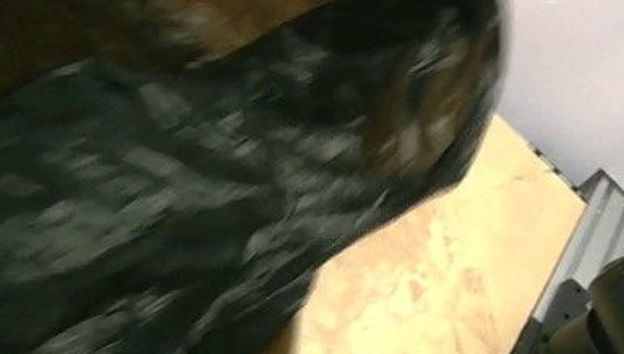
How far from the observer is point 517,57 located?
755 mm

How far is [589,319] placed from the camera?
20.01 inches

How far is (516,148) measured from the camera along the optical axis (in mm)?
723

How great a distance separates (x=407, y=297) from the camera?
0.534 metres

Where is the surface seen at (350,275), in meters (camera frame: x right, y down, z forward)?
(0.030, 0.074, 0.524)

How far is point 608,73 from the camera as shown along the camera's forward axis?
0.709 m

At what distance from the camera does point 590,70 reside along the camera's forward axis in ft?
2.356

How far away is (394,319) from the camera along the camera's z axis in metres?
0.516

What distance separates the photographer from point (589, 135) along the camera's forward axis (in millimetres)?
751

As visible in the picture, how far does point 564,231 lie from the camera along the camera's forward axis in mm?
679

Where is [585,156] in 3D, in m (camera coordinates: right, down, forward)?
(0.313, -0.025, 0.766)

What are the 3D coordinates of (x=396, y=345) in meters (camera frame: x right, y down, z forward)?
(0.062, 0.123, 0.502)
